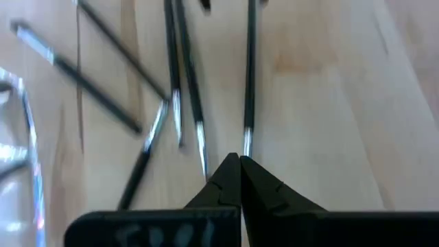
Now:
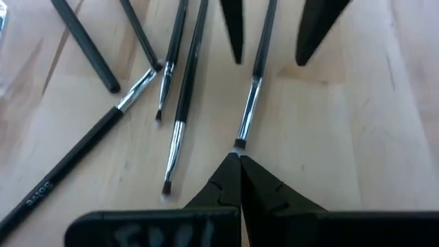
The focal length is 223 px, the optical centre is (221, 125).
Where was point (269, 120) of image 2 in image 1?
[277, 120]
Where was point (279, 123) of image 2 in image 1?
[286, 120]
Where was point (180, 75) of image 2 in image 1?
[188, 100]
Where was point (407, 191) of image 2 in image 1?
[412, 150]
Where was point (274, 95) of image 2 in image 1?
[275, 95]
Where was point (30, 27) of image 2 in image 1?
[48, 95]
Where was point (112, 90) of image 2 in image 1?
[135, 132]
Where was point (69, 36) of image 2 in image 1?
[83, 92]
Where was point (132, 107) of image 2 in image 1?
[157, 145]
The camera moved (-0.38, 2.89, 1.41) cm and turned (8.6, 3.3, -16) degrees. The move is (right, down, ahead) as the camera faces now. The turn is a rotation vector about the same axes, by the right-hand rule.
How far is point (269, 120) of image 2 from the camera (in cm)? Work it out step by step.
In image 1: (277, 120)
Lens distortion: small
Corrected for the turn = (277, 120) rotated by (-8.6, -3.3, 16) degrees = (259, 167)
Parallax in y = 167 - 120 = 47 px
Pixels from centre = 167 - 125 = 42 px
Depth = (focal length * move down - pixels from centre * move ahead) / parallax = (223 * 2.89 - 42 * 1.41) / 47 = (644.47 - 59.22) / 47 = 585.25 / 47 = 12.5 cm
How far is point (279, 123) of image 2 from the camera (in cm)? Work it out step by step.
In image 1: (286, 120)
Lens distortion: small
Corrected for the turn = (286, 120) rotated by (-8.6, -3.3, 16) degrees = (267, 169)
Parallax in y = 169 - 123 = 46 px
Pixels from centre = 169 - 125 = 44 px
Depth = (focal length * move down - pixels from centre * move ahead) / parallax = (223 * 2.89 - 44 * 1.41) / 46 = (644.47 - 62.04) / 46 = 582.43 / 46 = 12.7 cm
